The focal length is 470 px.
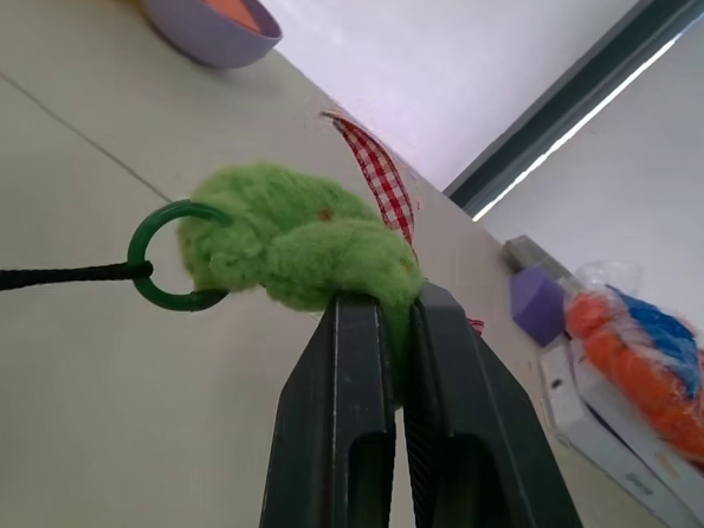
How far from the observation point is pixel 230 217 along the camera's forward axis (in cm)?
9.7

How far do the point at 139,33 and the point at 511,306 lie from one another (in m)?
0.450

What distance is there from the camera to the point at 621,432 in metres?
0.407

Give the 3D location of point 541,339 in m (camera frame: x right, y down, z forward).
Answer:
(0.201, 0.080, 0.503)

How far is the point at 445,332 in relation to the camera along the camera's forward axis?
0.073 m

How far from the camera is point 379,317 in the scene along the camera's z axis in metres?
0.075

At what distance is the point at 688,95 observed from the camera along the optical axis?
2.808 ft

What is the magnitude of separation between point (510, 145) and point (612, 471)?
0.673 metres

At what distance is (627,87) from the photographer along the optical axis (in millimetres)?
864

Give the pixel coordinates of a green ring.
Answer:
(172,255)

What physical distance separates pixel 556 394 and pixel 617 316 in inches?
3.51

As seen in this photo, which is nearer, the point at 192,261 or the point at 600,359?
the point at 192,261

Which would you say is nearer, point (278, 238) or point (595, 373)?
point (278, 238)

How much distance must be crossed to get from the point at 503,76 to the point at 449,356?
3.149 ft

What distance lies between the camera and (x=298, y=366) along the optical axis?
0.069 meters

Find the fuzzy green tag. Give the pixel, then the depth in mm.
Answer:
[299, 245], 93 mm

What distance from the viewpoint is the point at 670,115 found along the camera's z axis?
870mm

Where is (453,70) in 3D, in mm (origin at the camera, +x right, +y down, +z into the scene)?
(195, -370, 903)

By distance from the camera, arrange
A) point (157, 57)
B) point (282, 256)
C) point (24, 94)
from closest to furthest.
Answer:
point (282, 256) → point (24, 94) → point (157, 57)
